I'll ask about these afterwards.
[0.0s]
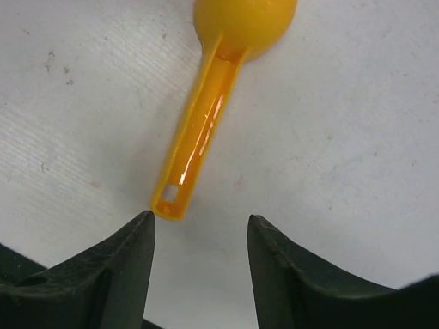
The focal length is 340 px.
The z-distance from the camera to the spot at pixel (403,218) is 28.7 centimetres.
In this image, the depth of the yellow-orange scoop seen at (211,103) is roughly 21.9 centimetres.
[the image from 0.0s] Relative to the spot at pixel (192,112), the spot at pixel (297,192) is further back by 4.3 centimetres.
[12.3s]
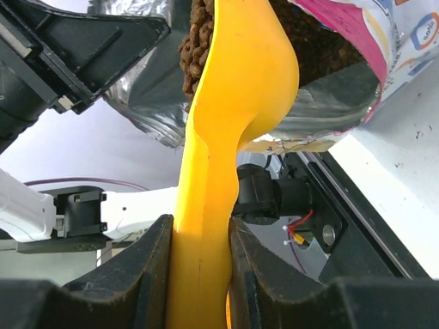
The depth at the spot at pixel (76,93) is 24.5 centimetres.
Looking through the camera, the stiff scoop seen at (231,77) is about 13.4 centimetres away.
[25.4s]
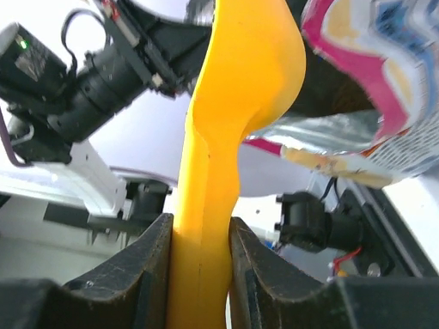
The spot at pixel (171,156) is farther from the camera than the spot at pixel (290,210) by 25.8 centimetres.
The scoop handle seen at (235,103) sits 13.1 centimetres from the camera.
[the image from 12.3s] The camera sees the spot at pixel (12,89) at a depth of 24.2 centimetres.
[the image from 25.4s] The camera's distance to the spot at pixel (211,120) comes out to 12.9 centimetres.
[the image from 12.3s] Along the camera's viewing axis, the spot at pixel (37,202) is 45.1 centimetres out.
